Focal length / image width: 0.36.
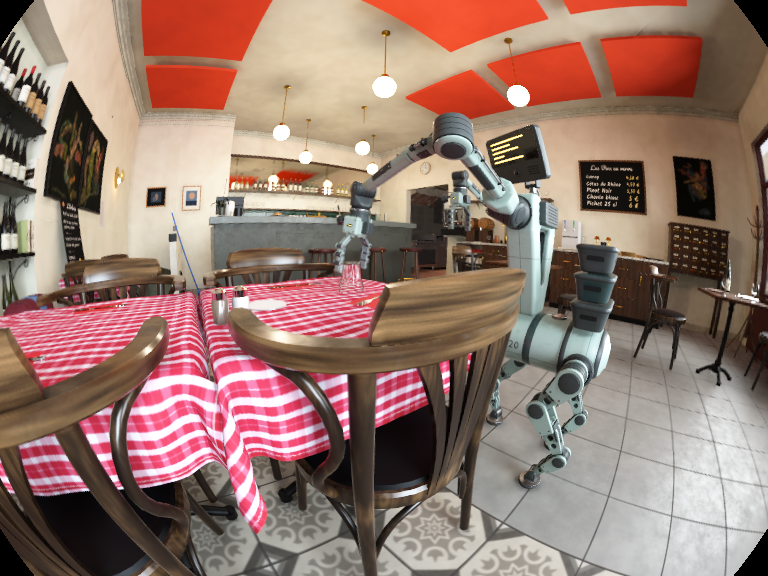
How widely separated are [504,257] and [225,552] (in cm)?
462.9

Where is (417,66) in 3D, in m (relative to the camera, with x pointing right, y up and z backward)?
(0.445, 2.945, -2.776)

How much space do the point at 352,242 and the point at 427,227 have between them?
530.5 centimetres

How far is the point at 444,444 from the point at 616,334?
3.234 meters

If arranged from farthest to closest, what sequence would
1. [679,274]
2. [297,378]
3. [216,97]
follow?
[216,97] > [679,274] > [297,378]

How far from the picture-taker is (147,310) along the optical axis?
51.8 centimetres

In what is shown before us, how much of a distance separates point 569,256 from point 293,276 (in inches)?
150.86

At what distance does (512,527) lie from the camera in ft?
1.918

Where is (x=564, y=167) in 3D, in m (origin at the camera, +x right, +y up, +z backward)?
(2.980, 1.989, -3.515)

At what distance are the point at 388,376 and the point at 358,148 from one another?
445.7cm

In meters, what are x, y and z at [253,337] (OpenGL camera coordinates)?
(-0.148, -0.056, -0.282)

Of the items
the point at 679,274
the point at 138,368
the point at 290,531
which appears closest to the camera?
the point at 138,368

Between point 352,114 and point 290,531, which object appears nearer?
point 290,531

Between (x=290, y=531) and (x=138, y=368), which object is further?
(x=290, y=531)

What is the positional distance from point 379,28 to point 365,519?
3.621m

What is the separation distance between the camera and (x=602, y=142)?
289.1cm

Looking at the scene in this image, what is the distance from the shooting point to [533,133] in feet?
2.243

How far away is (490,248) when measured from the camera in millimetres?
4335

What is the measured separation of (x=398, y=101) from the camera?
3.853m

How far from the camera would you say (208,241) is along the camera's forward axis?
4089 mm

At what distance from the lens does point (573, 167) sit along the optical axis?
11.129 ft

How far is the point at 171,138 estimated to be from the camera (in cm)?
323.2

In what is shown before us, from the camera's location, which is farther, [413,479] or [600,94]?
[600,94]
